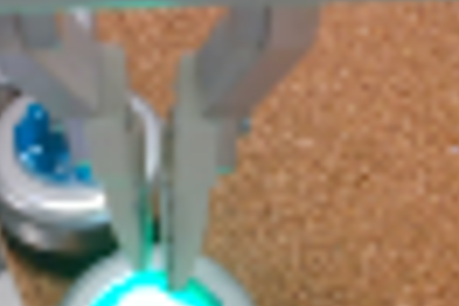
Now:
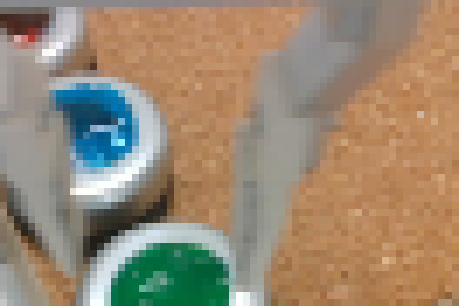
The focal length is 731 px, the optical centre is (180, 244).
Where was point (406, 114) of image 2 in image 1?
[437, 146]
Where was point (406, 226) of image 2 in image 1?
[428, 270]
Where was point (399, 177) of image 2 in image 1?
[425, 215]
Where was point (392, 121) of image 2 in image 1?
[422, 153]
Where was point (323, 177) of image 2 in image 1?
[340, 209]
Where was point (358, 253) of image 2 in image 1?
[371, 297]
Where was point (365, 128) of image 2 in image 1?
[391, 159]
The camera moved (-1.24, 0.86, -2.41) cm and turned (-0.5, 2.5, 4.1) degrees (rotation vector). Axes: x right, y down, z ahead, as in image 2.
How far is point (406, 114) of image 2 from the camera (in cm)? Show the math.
Same point in image 1: (437, 146)
Lens distortion: small
Without the rotation = (437, 146) rotated by (0.5, -2.5, -4.1) degrees = (394, 124)
Parallax in x = 394 - 406 = -12 px
Pixels from centre = 394 - 180 = 214 px
Depth = (focal length * move right - pixels from centre * move ahead) / parallax = (731 * (-1.24) - 214 * (-2.41)) / (-12) = (-906.44 - (-515.74)) / (-12) = -390.7 / (-12) = 32.6 cm
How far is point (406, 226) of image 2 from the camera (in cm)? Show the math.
Same point in image 1: (428, 270)
Lens distortion: small
Without the rotation = (428, 270) rotated by (0.5, -2.5, -4.1) degrees = (394, 247)
Parallax in y = 247 - 226 = 21 px
Pixels from centre = 247 - 244 = 3 px
Depth = (focal length * move down - pixels from centre * move ahead) / parallax = (731 * 0.86 - 3 * (-2.41)) / 21 = (628.66 - (-7.23)) / 21 = 635.89 / 21 = 30.3 cm
